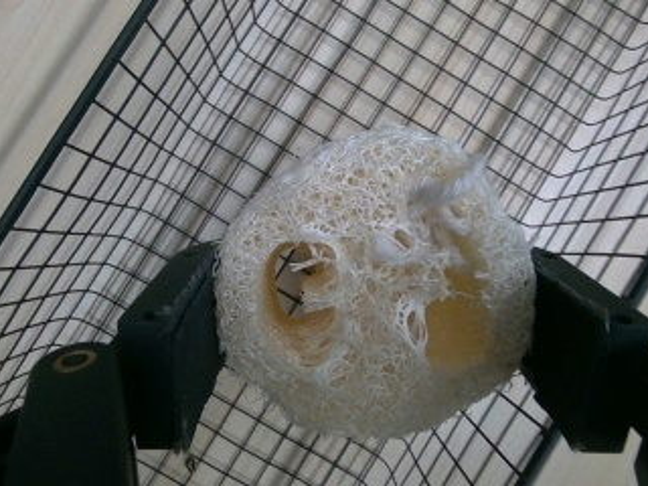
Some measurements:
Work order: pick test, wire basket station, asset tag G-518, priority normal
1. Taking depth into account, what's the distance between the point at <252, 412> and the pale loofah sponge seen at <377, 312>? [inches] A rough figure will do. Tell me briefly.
Around 5 inches, point to point.
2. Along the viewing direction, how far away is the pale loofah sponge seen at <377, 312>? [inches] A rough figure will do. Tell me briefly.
Close to 3 inches.
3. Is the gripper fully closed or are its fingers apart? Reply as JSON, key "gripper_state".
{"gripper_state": "fingers apart"}
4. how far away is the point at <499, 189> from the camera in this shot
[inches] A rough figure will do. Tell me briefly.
Around 8 inches.
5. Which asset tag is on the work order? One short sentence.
The asset tag on the work order is G-518.
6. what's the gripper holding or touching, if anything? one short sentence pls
The gripper is holding a pale, round loofah slice between its fingers.
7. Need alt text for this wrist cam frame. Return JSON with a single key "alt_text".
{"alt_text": "A pale loofah slice between two dark gripper fingers above a black wire basket"}
